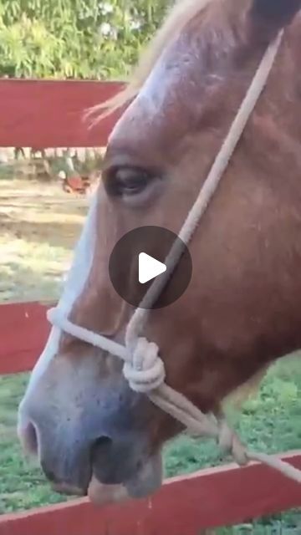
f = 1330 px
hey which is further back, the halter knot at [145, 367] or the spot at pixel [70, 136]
the spot at pixel [70, 136]

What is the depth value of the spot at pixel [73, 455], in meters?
1.535 m

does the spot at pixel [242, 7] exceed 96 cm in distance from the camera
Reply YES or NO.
YES

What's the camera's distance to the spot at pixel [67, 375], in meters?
1.526 m

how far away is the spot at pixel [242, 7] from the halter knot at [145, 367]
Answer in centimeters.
41.7 cm

